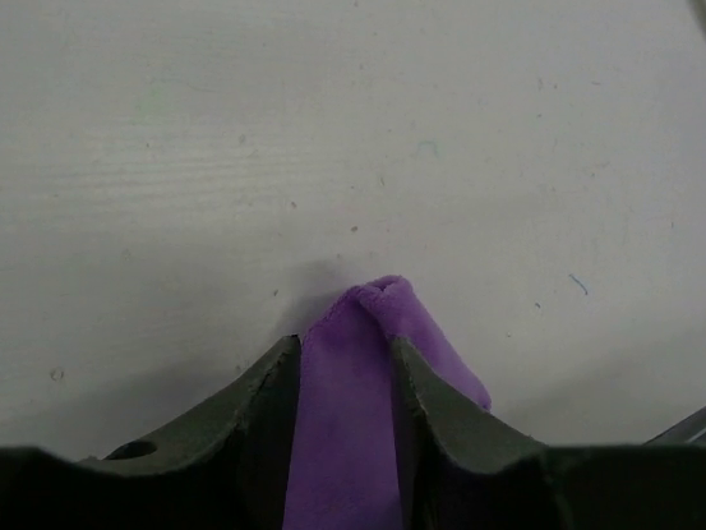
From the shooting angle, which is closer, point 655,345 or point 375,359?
point 375,359

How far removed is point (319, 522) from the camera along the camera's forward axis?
220 mm

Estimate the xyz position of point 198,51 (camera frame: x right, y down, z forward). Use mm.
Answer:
(-63, -87, 203)

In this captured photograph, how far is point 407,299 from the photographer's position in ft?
0.770

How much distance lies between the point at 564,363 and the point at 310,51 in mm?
247

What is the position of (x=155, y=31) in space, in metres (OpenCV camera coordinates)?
(-0.077, -0.091, 0.195)

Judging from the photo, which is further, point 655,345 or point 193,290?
point 655,345

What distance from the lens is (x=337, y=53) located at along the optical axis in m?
0.236

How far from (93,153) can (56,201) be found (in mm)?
21

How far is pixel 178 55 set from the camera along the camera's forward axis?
199 millimetres

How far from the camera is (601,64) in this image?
1.139 feet

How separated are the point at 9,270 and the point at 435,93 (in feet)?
0.689

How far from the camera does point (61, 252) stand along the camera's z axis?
0.179m

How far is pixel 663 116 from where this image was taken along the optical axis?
0.390 m

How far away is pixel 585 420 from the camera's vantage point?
334 mm

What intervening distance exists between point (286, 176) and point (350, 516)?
15.8 cm

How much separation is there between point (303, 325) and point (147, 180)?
0.290 ft

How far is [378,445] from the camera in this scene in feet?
0.775

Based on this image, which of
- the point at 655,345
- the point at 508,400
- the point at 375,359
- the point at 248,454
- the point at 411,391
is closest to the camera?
the point at 248,454

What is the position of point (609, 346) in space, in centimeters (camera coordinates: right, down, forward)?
(18.5, 5.9, 34.9)

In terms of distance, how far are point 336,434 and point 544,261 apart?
0.174 m

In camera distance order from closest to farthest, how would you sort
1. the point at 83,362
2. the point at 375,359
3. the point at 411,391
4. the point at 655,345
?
the point at 411,391, the point at 83,362, the point at 375,359, the point at 655,345

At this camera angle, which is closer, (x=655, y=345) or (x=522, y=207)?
(x=522, y=207)
